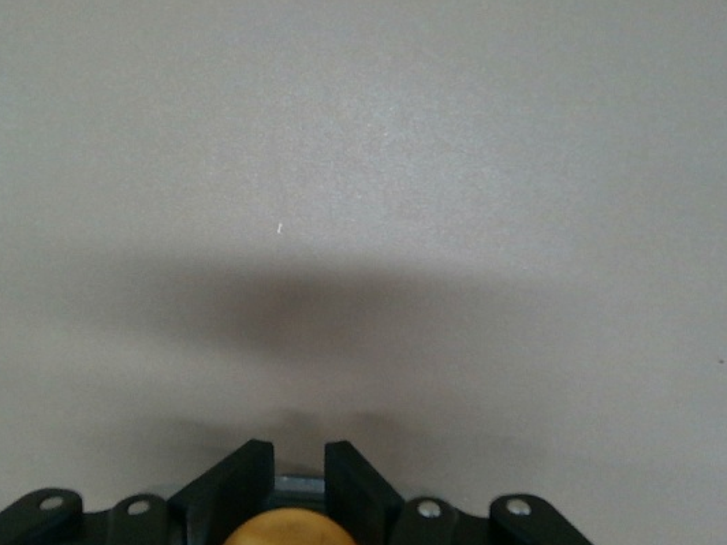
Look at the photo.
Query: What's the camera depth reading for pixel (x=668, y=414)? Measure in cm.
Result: 20.2cm
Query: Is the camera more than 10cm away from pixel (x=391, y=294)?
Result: Yes
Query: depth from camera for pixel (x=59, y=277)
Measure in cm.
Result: 19.1cm
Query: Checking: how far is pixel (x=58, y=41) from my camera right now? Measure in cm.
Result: 18.6cm
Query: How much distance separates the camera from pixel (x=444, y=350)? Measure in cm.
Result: 19.7cm
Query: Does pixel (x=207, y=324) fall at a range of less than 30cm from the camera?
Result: Yes
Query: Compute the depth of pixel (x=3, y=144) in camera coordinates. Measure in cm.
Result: 18.8cm
